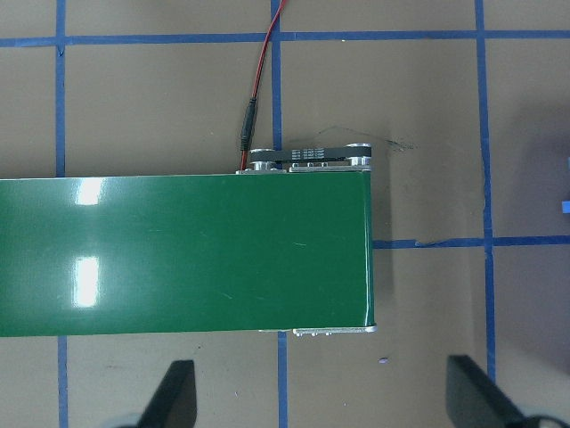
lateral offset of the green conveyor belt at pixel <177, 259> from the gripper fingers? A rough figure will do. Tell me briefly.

For the green conveyor belt at pixel <177, 259>: 12 cm left.

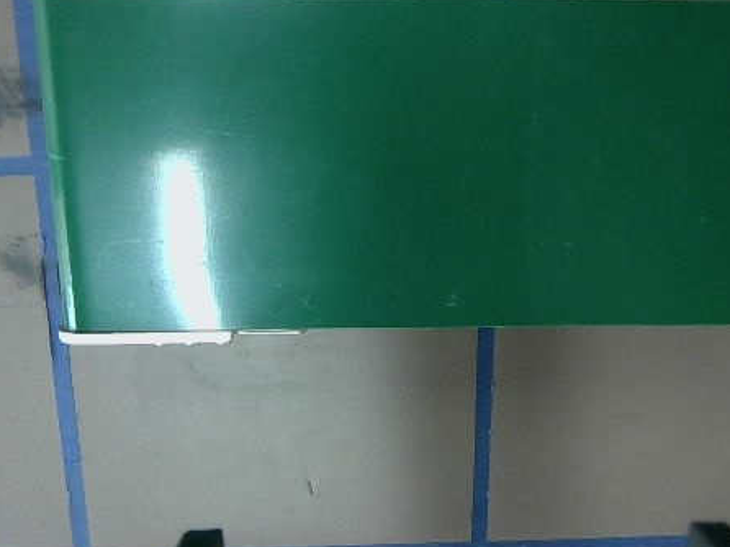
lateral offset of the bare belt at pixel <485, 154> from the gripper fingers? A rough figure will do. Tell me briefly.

For the bare belt at pixel <485, 154>: 3 cm right.

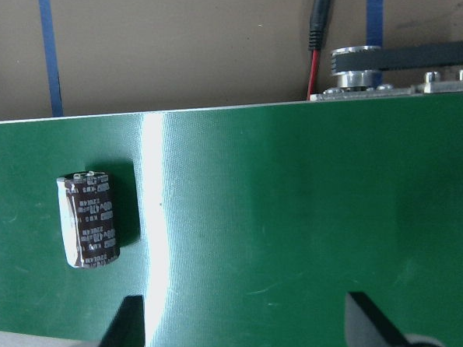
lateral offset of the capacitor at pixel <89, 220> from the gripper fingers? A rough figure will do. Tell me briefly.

For the capacitor at pixel <89, 220>: 9 cm left.

